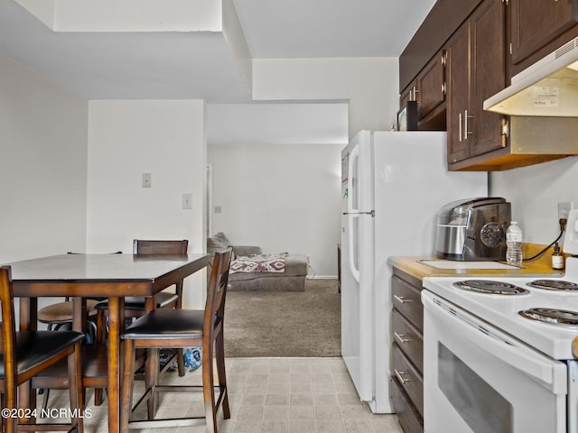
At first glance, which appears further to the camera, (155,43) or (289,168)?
(289,168)

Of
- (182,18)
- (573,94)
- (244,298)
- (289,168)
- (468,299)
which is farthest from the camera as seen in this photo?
(289,168)

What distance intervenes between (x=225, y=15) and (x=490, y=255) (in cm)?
191

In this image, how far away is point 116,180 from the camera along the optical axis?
3295 mm

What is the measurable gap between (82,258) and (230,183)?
15.9ft

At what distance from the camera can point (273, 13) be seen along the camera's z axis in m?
2.46

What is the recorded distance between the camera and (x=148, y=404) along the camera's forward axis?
1956 mm

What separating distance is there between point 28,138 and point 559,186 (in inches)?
121

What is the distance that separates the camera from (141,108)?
10.8 ft

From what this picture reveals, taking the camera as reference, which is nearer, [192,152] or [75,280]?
[75,280]

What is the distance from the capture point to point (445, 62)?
215 centimetres

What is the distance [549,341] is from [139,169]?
319 centimetres

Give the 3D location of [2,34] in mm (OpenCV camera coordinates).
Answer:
(-1579, -1002, 2080)

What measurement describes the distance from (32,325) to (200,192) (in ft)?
5.54

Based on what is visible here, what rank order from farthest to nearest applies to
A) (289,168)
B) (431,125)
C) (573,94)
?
(289,168) > (431,125) > (573,94)

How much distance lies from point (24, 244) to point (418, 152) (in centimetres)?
256

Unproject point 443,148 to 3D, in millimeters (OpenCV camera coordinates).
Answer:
(864, -380, 2107)

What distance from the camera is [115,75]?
2.71 m

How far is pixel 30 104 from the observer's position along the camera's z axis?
255cm

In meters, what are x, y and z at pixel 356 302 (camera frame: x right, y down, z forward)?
(0.41, 0.52, 2.28)

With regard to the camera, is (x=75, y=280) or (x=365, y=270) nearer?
(x=75, y=280)

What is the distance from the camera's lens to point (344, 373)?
8.61ft

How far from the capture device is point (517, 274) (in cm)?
151
